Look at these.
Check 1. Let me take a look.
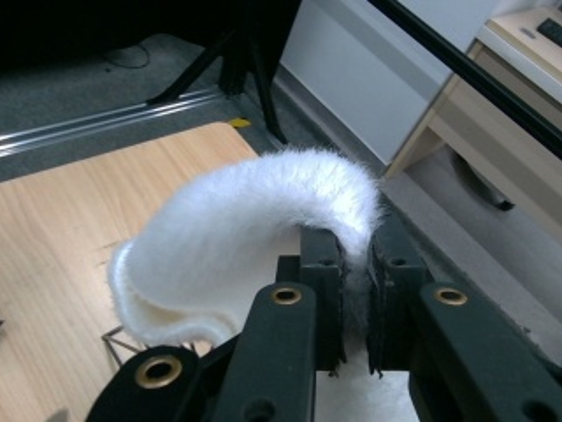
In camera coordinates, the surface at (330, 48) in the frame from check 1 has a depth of 1.51 m.
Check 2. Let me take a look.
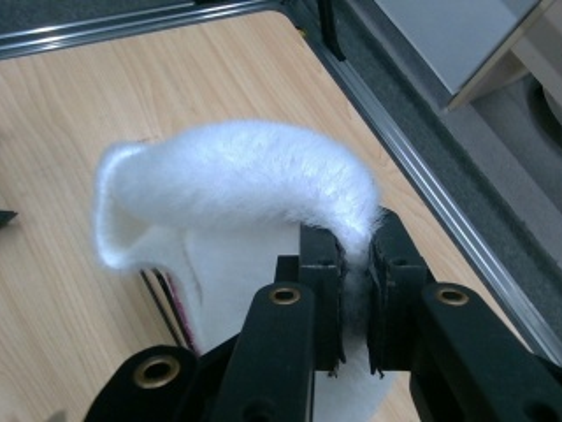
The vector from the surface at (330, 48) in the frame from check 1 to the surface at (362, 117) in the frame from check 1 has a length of 0.30 m.
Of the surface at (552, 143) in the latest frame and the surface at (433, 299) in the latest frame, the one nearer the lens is the surface at (433, 299) in the latest frame.
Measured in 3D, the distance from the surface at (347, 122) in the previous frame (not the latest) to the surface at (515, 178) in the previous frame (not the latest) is 0.69 m.
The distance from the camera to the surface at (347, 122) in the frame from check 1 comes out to 1.60 m.
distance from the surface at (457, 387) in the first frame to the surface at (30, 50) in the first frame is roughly 1.61 m
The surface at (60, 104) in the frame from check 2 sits 0.43 m from the camera.
